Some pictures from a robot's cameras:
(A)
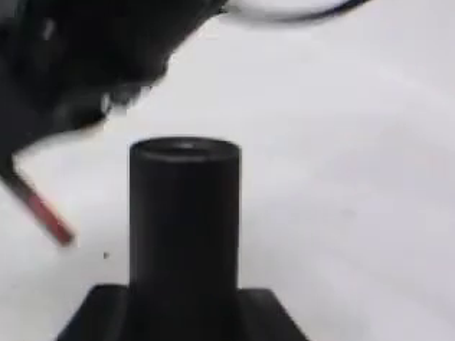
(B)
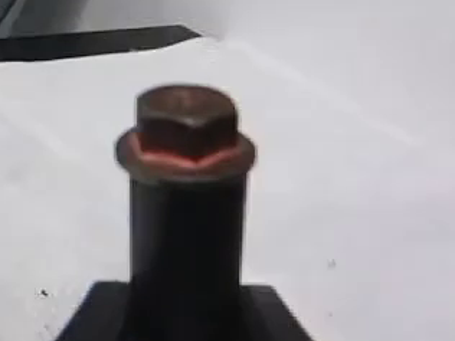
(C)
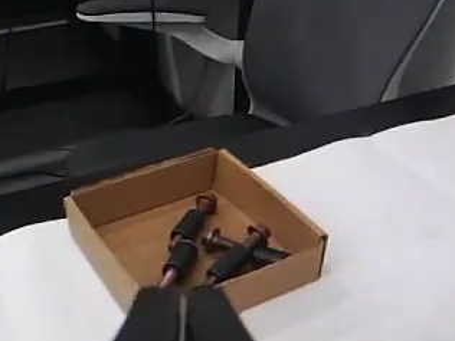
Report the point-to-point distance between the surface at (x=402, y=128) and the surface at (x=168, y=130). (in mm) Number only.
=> 696
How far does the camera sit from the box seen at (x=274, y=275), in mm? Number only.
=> 525
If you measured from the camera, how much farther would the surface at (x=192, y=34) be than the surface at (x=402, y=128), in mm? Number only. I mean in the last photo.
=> 645
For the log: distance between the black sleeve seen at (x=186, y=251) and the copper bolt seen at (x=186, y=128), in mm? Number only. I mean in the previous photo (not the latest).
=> 18
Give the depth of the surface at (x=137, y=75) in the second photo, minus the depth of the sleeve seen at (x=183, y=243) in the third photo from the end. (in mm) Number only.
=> 584
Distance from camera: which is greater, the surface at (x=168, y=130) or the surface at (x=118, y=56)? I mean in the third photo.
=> surface at (x=118, y=56)
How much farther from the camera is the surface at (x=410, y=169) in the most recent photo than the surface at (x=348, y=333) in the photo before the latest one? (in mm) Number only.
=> 273
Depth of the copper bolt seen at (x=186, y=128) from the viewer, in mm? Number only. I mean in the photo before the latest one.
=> 97
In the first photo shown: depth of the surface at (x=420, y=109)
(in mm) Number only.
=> 785
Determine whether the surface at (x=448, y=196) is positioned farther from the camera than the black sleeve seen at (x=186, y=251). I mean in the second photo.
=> yes
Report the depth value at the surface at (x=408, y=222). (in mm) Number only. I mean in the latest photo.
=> 628
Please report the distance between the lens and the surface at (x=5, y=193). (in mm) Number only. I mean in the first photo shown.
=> 501
